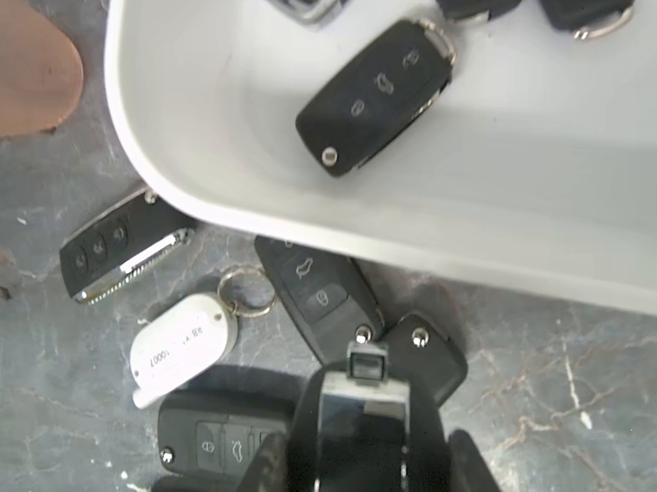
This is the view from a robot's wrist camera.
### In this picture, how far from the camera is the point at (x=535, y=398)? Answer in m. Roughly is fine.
About 0.18 metres

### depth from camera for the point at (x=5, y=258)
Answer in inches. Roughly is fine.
About 10 inches

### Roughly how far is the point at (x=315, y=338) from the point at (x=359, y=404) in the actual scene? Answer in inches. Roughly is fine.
About 4 inches

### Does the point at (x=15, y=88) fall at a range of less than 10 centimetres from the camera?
No

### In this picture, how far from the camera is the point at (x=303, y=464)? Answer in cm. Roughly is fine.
About 9 centimetres

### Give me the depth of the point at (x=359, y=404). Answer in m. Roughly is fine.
About 0.09 metres

